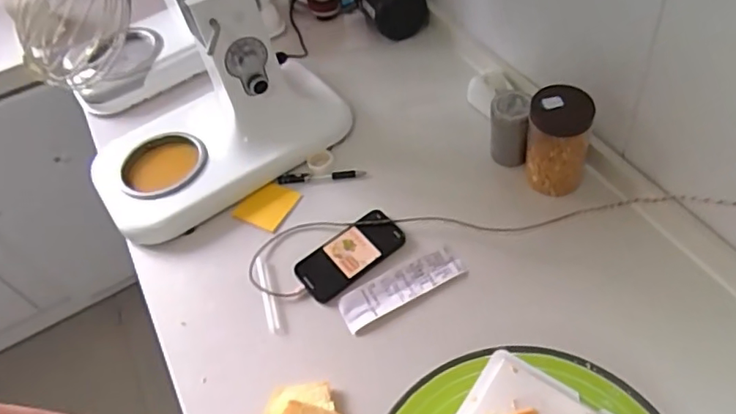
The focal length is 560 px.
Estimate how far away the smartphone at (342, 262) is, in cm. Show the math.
Opposite edges: (304, 288), (394, 222)
Actual size across the line of sight ≈ 15.3 cm
Apparent size = √((394 - 304)² + (288 - 222)²) = 112 px
Distance from the camera = focal length · actual size / apparent size = 560 · 15.3 / 112 = 76.5 cm
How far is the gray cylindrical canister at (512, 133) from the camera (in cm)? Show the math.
Opposite edges: (511, 89), (506, 167)
Actual size across the line of sight ≈ 11.7 cm
Apparent size = √((511 - 506)² + (167 - 89)²) = 78 px
Distance from the camera = focal length · actual size / apparent size = 560 · 11.7 / 78 = 84.0 cm
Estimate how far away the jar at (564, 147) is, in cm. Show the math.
Opposite edges: (566, 85), (550, 196)
Actual size across the line of sight ≈ 15.6 cm
Apparent size = √((566 - 550)² + (196 - 85)²) = 112 px
Distance from the camera = focal length · actual size / apparent size = 560 · 15.6 / 112 = 78.0 cm
